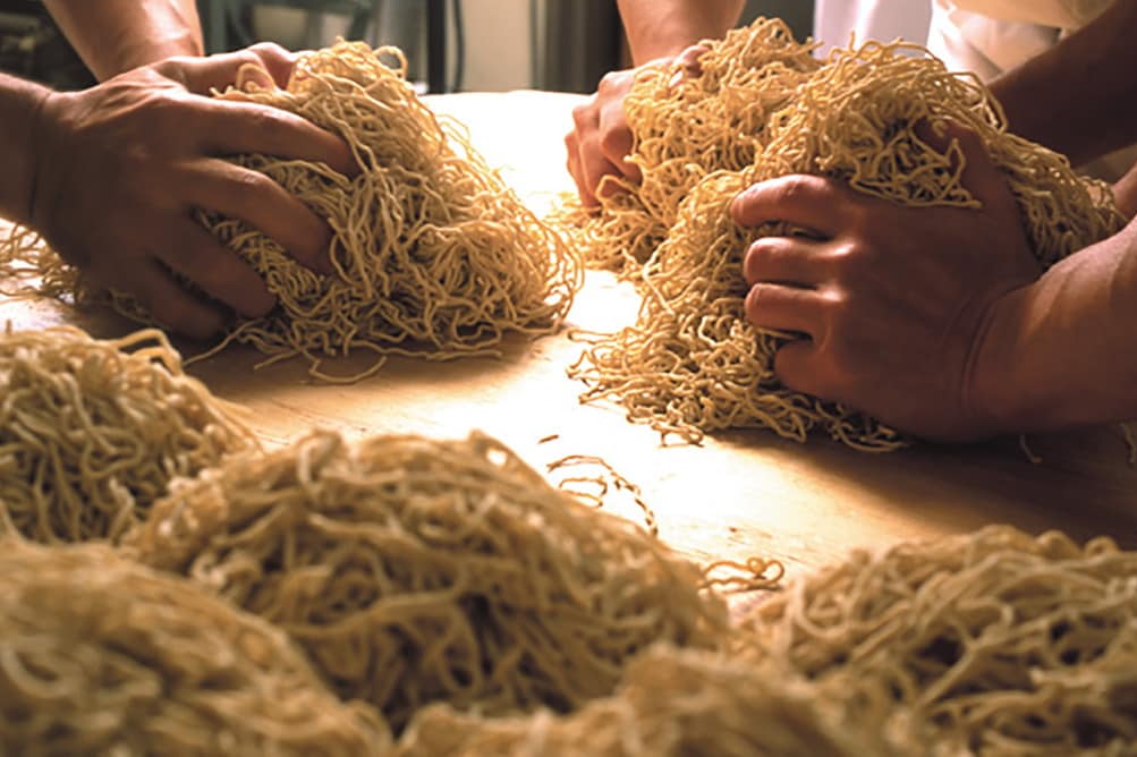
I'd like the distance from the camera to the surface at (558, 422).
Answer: about 1105 millimetres
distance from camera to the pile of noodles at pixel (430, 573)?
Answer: about 796 millimetres
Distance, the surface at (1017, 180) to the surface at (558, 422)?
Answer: about 276 millimetres
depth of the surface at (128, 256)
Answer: about 1184 millimetres
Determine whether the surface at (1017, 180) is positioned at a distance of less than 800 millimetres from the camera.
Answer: no
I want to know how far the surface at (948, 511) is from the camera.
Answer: about 1034 millimetres
